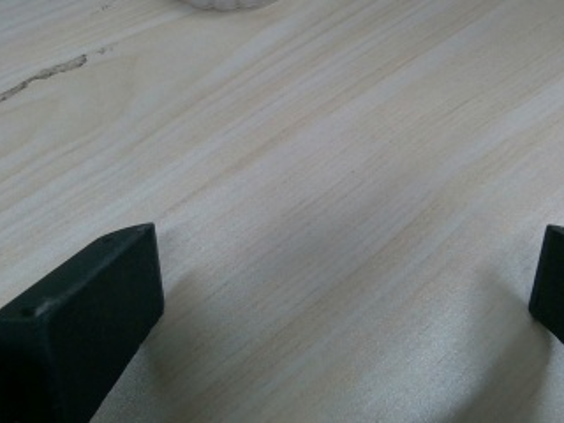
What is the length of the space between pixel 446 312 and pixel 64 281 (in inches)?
3.35

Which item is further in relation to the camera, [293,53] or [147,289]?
[293,53]

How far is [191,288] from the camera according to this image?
0.10 metres

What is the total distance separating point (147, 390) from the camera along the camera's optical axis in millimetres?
94

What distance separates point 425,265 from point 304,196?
4.0 cm

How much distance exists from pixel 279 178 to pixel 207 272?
0.04m

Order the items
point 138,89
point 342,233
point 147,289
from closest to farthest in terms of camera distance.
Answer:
point 147,289 → point 342,233 → point 138,89

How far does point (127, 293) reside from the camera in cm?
7.4

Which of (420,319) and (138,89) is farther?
(138,89)

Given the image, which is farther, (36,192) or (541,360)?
(36,192)

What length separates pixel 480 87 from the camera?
128 mm

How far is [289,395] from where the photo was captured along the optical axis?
0.09 metres

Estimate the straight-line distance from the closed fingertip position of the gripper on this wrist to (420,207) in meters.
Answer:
0.02

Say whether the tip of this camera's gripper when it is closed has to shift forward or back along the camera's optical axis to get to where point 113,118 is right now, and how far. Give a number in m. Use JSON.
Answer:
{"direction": "forward", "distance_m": 0.019}

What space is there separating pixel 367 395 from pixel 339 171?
0.205 ft

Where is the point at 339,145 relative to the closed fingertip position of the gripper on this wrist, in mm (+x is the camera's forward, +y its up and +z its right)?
(9, 29, 0)

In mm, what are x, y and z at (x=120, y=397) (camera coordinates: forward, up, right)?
(94, -44, -38)

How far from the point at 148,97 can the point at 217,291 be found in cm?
7.4

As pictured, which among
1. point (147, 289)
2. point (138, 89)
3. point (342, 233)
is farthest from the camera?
point (138, 89)

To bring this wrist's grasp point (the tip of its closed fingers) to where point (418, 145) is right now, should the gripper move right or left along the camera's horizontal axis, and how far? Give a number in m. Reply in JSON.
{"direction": "right", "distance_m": 0.025}

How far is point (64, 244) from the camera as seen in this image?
113mm

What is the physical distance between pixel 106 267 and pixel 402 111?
100mm

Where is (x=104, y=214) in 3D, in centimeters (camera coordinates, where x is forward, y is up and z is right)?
(11.6, -0.1, -5.2)

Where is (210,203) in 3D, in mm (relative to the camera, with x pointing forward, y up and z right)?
(115, 2, -21)

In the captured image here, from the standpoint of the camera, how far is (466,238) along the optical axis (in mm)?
104

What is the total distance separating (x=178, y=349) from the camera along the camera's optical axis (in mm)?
98

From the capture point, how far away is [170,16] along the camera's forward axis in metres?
0.15
